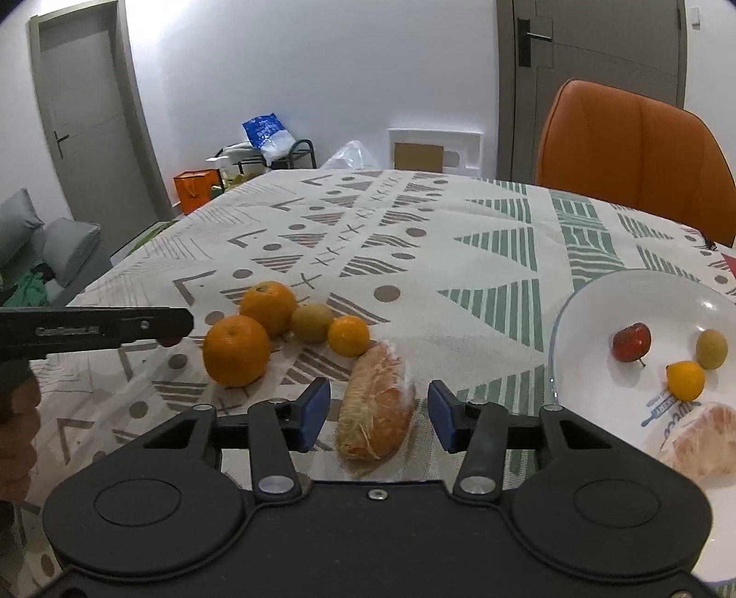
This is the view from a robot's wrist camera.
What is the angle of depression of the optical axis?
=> ~40°
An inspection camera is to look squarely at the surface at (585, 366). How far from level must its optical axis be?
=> ~47°
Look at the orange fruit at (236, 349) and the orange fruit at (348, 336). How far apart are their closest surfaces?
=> ~3 cm
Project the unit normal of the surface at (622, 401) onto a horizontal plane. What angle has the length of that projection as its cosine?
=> ~86°
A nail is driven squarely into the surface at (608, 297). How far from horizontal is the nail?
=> ~50°
